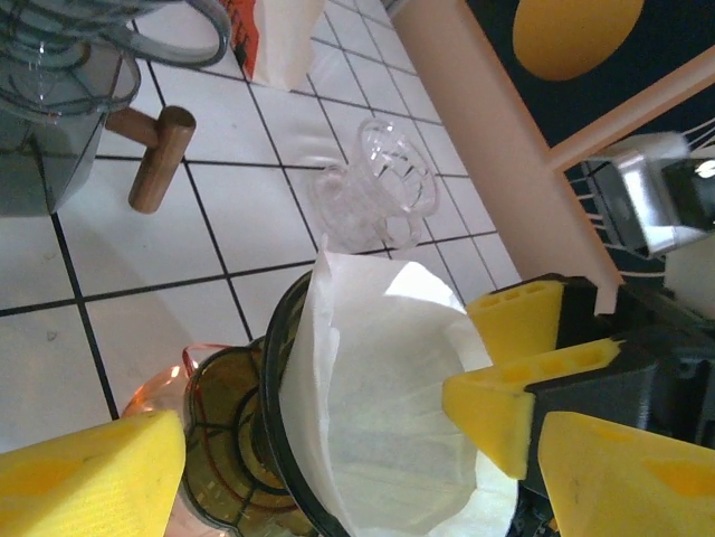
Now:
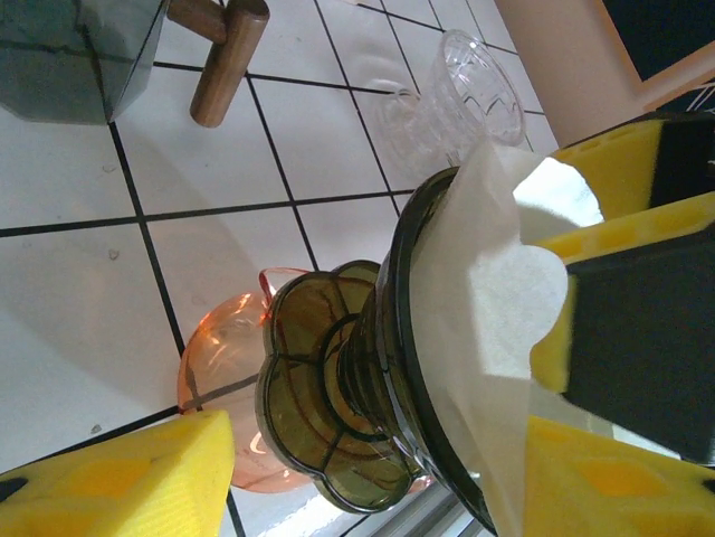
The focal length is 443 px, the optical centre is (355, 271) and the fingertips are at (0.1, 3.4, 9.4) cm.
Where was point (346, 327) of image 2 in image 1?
[254, 397]
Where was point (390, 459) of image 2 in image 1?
[300, 514]
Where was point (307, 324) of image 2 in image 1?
[224, 395]
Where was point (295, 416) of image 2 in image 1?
[211, 478]
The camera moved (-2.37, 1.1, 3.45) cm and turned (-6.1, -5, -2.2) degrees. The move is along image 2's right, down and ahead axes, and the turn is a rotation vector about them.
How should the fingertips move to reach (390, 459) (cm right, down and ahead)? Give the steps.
Match in image 1: (300, 514)
Lens distortion: small
With the camera's turn undone = (300, 514) rotated by (6.1, 5, 2.2) degrees = (333, 453)
Parallax in x = 333 − 390 = -57 px
Pixels from centre = 333 − 355 = -22 px
Depth = (focal length × move right − pixels from centre × move ahead) / parallax = (443 × (-2.37) − (-22) × 3.45) / (-57) = (-1049.91 − (-75.9)) / (-57) = -974.01 / (-57) = 17.1 cm
Right of the camera = (x − centre x) × depth / focal length = (390 − 355) × 17.1 / 443 = 1.4 cm
Down from the camera = (y − centre y) × depth / focal length = (459 − 271) × 17.1 / 443 = 7.3 cm
Offset = (right, down, depth) − fingertips = (1.4, 7.3, 17.1) − (0.1, 3.4, 9.4) = (1.3, 3.9, 7.7) cm
Between the fingers? no
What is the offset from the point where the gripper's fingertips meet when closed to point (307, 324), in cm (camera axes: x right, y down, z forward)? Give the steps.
Match in image 1: (224, 395)
Lens distortion: small
With the camera's turn undone = (224, 395) rotated by (6.1, 5, 2.2) degrees = (264, 339)
Parallax in x = 264 − 307 = -43 px
Pixels from centre = 264 − 355 = -91 px
Depth = (focal length × move right − pixels from centre × move ahead) / parallax = (443 × (-2.37) − (-91) × 3.45) / (-43) = (-1049.91 − (-313.95)) / (-43) = -735.96 / (-43) = 17.1 cm
Right of the camera = (x − centre x) × depth / focal length = (307 − 355) × 17.1 / 443 = -1.9 cm
Down from the camera = (y − centre y) × depth / focal length = (324 − 271) × 17.1 / 443 = 2.0 cm
Offset = (right, down, depth) − fingertips = (-1.9, 2.0, 17.1) − (0.1, 3.4, 9.4) = (-2.0, -1.4, 7.7) cm
Between the fingers? no
